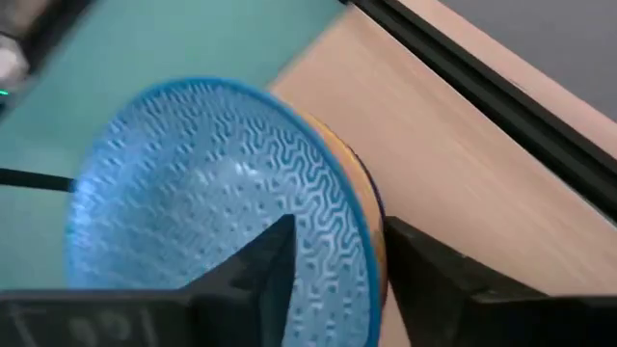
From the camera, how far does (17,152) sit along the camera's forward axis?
14.13 inches

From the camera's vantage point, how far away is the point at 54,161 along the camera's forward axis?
1.120 ft

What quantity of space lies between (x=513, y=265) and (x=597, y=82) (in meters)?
0.132

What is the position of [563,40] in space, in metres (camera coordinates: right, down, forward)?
(0.167, -0.089, 0.204)

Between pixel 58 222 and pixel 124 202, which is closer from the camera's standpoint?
pixel 124 202

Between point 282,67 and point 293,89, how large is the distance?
5.2 cm

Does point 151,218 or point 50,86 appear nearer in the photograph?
point 151,218

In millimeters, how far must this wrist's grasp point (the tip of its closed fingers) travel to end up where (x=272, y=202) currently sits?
26

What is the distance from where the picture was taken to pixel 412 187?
0.604ft

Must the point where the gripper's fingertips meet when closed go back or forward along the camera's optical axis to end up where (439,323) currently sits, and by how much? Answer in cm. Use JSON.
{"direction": "back", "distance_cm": 4.2}

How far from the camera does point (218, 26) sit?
0.964 ft

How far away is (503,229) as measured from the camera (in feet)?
0.544

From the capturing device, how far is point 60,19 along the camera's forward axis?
0.374 metres

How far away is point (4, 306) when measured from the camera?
0.034m

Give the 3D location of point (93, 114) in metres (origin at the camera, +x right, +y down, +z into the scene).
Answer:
(-0.234, -0.066, 0.332)

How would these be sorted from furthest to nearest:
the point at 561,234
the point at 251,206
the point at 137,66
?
the point at 137,66 → the point at 561,234 → the point at 251,206

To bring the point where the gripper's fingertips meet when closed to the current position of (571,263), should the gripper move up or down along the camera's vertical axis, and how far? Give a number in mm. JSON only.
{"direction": "down", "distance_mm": 26}

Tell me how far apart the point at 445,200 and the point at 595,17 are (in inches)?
6.39

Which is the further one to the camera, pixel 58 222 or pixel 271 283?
pixel 58 222

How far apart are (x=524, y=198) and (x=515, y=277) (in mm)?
42

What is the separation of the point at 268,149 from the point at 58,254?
339 mm

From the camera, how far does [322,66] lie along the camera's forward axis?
0.219 meters

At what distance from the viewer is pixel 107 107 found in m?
0.327

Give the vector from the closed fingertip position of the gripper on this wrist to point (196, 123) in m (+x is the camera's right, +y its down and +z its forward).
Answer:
(-0.053, -0.038, 0.006)

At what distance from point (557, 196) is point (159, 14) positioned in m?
0.375

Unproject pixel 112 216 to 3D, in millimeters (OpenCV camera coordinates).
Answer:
(-79, 16, 123)

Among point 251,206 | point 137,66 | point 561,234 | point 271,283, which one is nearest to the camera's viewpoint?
point 271,283
